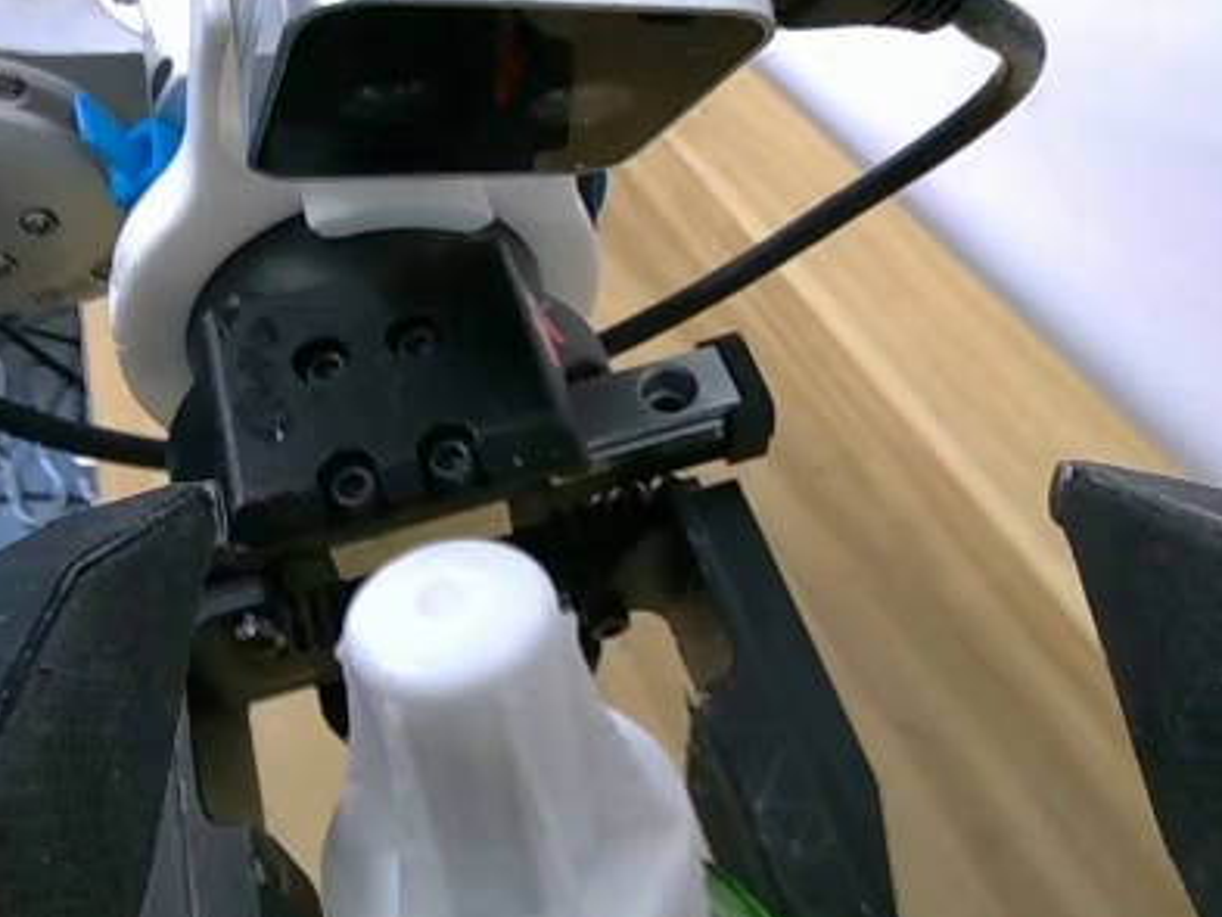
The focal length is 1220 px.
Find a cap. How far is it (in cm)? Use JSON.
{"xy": [480, 794], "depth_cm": 8.8}
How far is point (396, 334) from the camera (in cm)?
14.0
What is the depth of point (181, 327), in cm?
16.1
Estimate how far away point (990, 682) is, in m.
0.316
